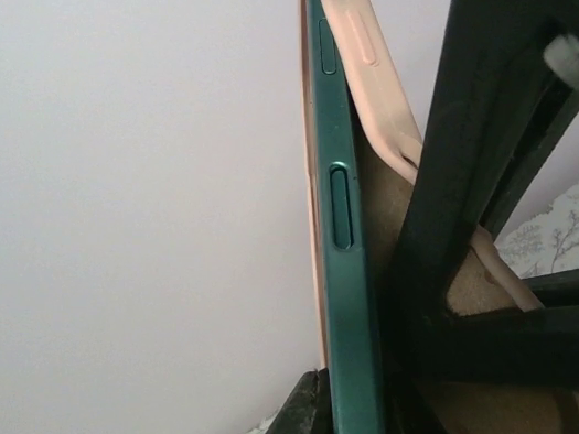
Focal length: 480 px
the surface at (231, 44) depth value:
356 mm
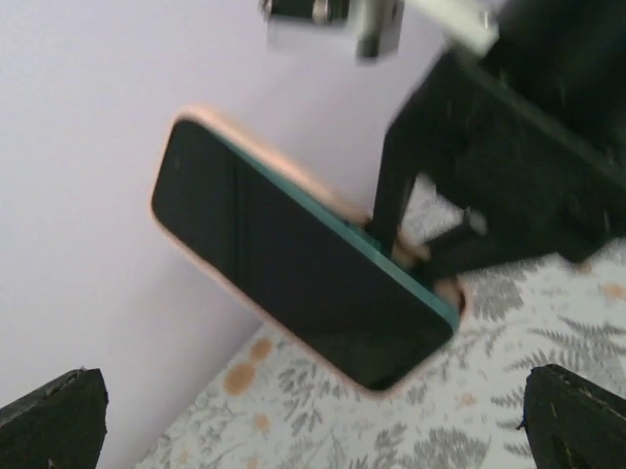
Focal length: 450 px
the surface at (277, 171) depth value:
183 mm
